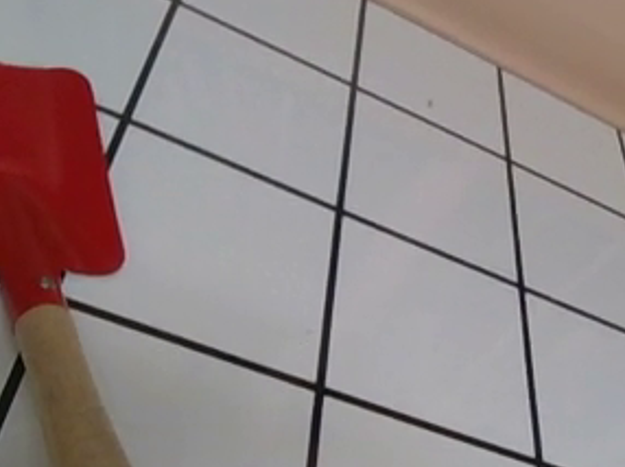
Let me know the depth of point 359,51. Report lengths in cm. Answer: 49.3 centimetres, roughly.
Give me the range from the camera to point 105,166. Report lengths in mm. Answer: Depth: 334 millimetres.
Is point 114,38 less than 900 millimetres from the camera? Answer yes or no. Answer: yes
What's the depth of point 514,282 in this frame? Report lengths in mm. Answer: 417 millimetres from the camera.
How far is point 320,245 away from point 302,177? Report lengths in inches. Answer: ~1.5 inches
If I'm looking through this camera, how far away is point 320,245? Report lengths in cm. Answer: I'd say 37.5 centimetres.
